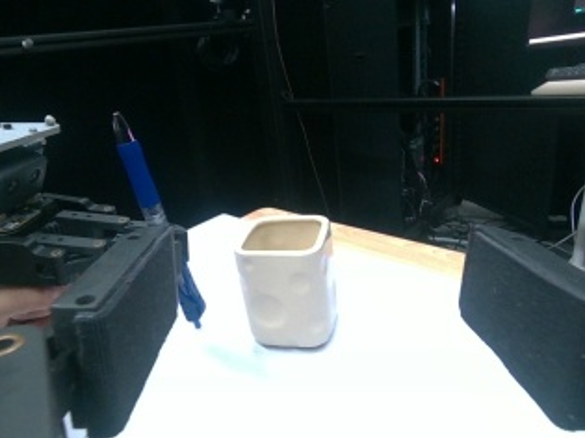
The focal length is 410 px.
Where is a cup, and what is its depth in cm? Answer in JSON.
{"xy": [288, 279], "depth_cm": 34.9}
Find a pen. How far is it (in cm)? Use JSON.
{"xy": [142, 184], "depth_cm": 23.0}
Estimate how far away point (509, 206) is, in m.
1.742
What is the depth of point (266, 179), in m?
1.688
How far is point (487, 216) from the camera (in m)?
2.036
